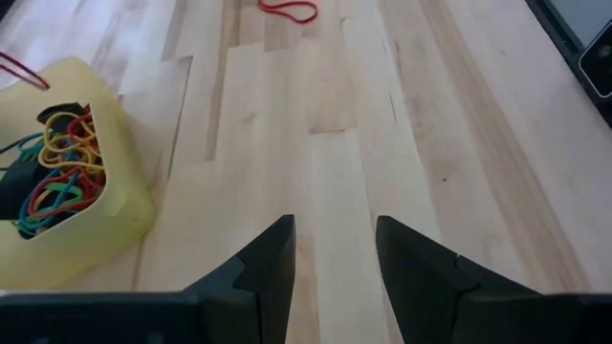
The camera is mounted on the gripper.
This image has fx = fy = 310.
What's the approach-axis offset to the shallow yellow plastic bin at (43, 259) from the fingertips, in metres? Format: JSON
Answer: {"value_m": 0.084}
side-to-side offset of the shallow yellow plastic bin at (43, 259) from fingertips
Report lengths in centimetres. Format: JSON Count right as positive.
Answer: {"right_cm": -19.6}
